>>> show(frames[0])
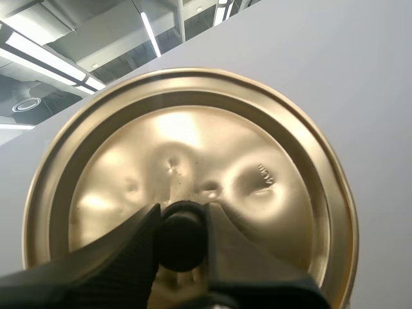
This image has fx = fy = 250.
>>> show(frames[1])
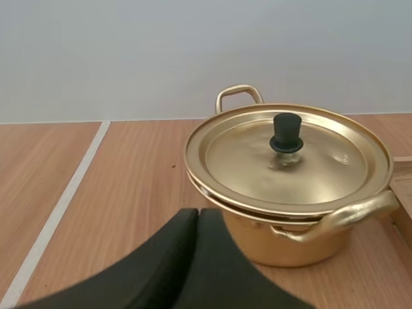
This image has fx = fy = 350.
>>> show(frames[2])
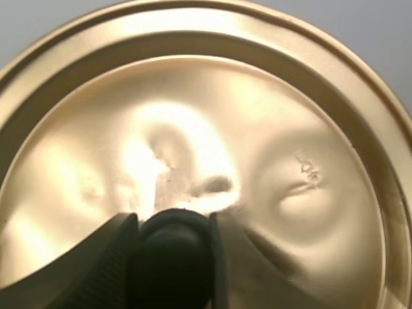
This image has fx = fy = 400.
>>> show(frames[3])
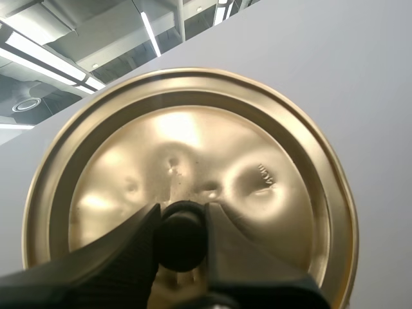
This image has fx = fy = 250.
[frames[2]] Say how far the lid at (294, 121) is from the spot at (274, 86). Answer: approximately 14 millimetres
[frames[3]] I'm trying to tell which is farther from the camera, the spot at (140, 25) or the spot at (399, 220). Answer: the spot at (140, 25)
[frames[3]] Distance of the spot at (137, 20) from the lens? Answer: approximately 468 millimetres
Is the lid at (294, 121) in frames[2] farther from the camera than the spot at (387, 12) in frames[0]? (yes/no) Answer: no
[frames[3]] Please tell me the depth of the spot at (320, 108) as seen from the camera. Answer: approximately 198 millimetres
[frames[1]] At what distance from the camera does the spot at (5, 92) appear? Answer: approximately 486 millimetres
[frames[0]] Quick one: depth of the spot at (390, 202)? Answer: approximately 183 millimetres
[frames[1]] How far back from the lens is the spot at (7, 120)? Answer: approximately 513 millimetres
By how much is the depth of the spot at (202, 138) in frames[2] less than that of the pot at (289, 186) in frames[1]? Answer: 105 millimetres
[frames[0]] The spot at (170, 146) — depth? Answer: approximately 141 millimetres
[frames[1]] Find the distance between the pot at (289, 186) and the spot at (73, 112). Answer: approximately 365 millimetres
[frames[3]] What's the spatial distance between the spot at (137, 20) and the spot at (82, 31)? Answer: approximately 104 millimetres
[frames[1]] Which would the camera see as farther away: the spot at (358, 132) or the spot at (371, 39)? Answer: the spot at (371, 39)
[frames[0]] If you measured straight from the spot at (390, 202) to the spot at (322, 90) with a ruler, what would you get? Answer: approximately 99 millimetres
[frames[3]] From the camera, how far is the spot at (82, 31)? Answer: approximately 456 millimetres
